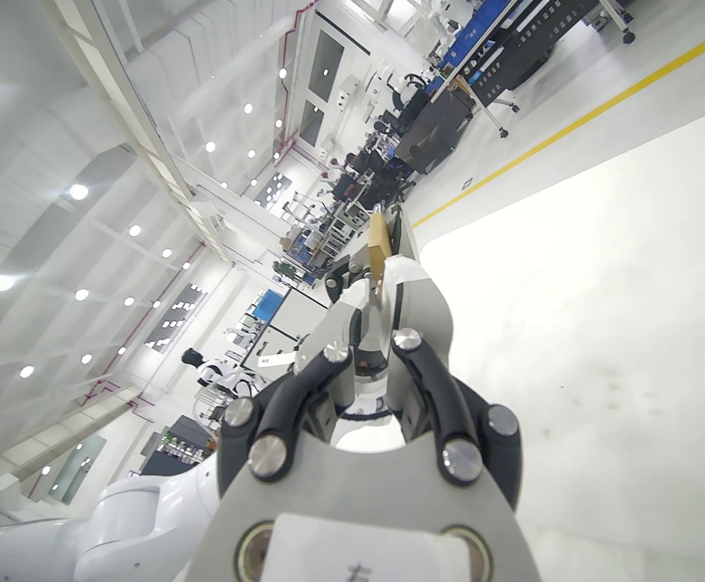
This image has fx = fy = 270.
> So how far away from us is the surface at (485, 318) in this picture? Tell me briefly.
Roughly 40.8 centimeters from the viewpoint.
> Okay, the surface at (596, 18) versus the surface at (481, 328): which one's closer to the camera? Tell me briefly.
The surface at (481, 328) is closest.
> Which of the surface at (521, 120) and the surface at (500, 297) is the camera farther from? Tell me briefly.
It's the surface at (521, 120).
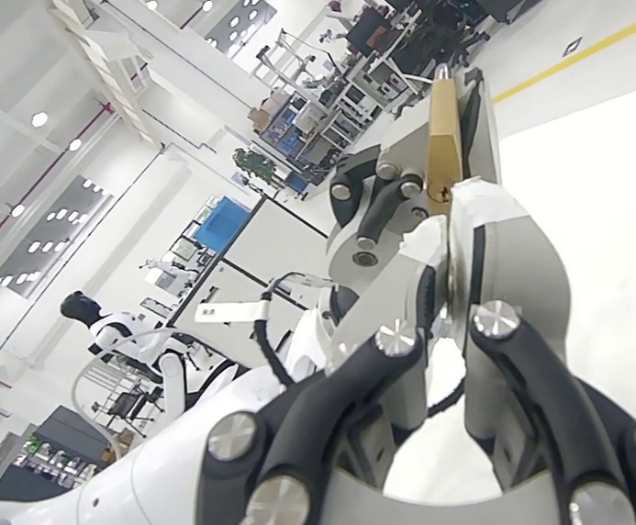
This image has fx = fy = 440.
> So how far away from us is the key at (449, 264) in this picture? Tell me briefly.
Roughly 10.9 centimeters from the viewpoint.
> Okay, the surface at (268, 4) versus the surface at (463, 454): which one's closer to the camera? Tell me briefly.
The surface at (463, 454) is closest.
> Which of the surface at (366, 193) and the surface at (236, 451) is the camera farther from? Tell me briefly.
It's the surface at (366, 193).
